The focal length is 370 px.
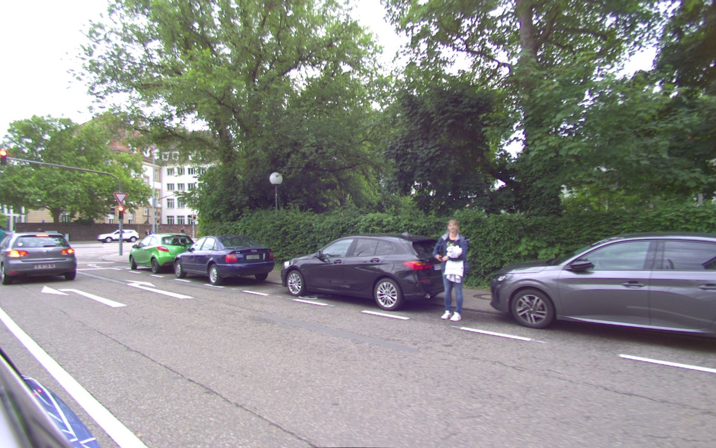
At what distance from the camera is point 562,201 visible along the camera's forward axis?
1036cm

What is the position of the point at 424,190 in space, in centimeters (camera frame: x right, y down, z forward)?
(229, -101, 1190)

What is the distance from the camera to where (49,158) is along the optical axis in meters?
46.9

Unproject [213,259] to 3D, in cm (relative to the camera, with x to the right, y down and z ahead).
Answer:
(-392, 101, 1050)

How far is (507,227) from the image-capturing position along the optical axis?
8.82 m

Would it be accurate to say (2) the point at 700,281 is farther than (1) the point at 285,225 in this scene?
No

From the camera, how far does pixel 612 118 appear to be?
274 inches

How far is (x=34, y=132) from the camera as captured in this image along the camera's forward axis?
152ft

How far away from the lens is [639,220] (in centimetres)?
739

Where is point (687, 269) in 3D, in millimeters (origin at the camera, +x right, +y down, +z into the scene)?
(4205, 565, 4662)

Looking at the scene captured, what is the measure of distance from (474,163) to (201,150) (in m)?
16.0

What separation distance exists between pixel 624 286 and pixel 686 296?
0.62 meters

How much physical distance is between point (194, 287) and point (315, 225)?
4.55m

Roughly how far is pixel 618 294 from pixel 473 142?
716cm

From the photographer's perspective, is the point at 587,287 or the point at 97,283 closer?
the point at 587,287

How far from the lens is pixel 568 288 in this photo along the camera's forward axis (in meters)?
5.45

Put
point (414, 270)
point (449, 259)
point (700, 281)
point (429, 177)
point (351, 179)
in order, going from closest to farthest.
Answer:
point (700, 281), point (449, 259), point (414, 270), point (429, 177), point (351, 179)

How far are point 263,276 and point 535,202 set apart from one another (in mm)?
8251

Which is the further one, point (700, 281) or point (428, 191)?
point (428, 191)

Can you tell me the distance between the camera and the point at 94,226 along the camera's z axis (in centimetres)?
5071

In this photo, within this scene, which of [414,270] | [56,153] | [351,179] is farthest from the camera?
[56,153]

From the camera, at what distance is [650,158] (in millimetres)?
7249

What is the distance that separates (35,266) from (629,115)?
49.1 ft
